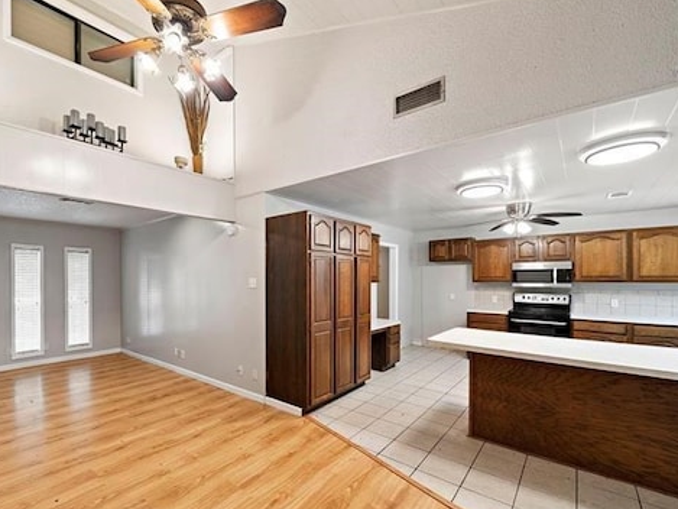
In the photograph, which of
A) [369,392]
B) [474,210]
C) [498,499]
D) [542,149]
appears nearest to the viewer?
[498,499]

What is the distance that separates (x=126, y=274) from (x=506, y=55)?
6450mm

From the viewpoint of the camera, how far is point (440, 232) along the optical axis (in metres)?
7.25

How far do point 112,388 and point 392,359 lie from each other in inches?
162

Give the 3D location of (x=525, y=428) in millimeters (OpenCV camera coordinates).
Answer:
(1515, 1470, 2955)

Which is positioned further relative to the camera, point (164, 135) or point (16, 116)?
point (164, 135)

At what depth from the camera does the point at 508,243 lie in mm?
6339

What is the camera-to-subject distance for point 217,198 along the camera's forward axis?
3.97m

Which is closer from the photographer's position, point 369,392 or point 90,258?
point 369,392

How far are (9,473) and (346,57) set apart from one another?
4.37 meters

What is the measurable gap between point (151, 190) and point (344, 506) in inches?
131

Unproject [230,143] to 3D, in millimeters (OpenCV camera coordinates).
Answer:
(-1464, -1438, 4317)

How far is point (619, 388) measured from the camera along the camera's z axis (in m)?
2.68

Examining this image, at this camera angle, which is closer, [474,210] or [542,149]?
[542,149]

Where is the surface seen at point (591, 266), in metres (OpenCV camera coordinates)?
(3.73, 0.23, 5.68)

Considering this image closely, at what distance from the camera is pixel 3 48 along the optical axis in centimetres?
315

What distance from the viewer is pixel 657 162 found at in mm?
3329

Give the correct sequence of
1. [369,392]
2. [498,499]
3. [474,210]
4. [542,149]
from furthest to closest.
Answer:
[474,210] > [369,392] > [542,149] > [498,499]

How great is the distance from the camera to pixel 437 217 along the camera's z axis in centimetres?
586

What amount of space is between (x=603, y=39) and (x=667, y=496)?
9.45 feet

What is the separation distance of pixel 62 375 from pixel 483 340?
5656 millimetres

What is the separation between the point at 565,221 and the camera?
608cm

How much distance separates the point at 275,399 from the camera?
3.64 m
